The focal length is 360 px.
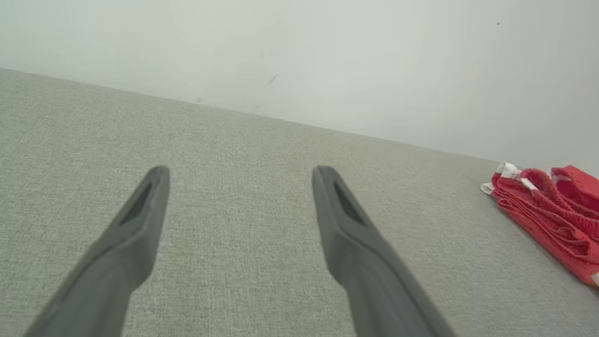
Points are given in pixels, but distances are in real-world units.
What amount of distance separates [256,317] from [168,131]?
0.647 ft

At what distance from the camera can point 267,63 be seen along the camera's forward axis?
587 mm

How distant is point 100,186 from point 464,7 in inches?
25.44

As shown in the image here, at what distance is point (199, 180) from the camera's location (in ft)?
0.937

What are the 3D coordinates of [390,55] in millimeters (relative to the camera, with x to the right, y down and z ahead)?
(155, -197, 649)

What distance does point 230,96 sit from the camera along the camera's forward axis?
60.0cm

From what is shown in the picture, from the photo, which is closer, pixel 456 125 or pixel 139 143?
pixel 139 143

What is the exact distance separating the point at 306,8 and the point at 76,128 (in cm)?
40.3

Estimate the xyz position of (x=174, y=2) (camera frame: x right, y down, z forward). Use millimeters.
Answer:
(-181, -243, 486)

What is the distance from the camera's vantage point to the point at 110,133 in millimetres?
295

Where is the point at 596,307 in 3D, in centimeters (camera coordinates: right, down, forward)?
(26.7, 12.6, 37.2)

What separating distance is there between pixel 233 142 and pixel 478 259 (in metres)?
0.246

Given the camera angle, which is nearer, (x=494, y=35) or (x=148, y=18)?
(x=148, y=18)

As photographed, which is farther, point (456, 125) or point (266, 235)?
point (456, 125)

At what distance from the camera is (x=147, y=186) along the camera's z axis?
90mm

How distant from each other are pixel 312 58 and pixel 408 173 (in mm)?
268

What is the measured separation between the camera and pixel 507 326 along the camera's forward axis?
0.298 metres

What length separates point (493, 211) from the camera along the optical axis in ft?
1.459

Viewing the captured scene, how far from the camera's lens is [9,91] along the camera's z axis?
297mm

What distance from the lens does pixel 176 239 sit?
0.229m

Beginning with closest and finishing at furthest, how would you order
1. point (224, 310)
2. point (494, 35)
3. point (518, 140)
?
point (224, 310)
point (494, 35)
point (518, 140)

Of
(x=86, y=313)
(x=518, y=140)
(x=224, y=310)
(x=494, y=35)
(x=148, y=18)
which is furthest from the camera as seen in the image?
(x=518, y=140)

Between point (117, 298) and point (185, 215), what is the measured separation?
0.614 ft
